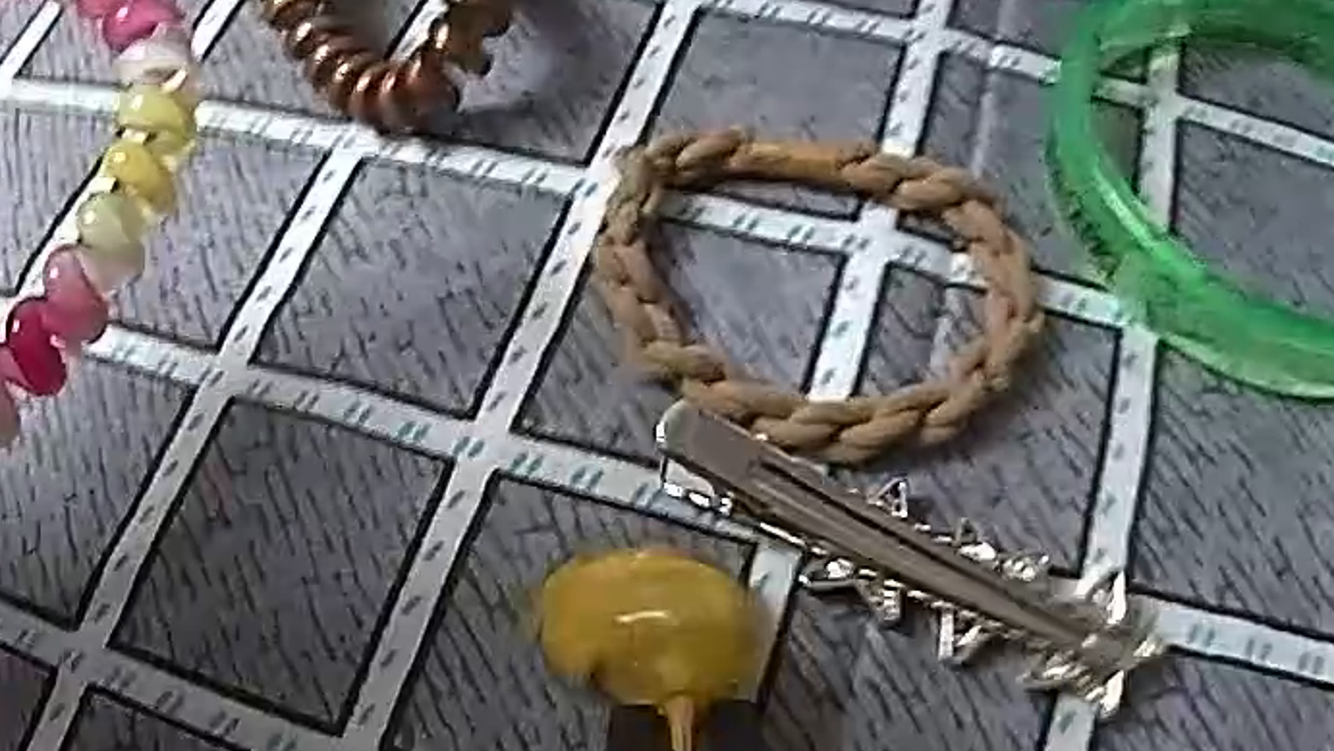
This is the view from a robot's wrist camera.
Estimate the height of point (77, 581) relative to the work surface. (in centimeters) approx. 0.0 centimeters
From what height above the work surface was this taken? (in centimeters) approx. 13.2 centimeters
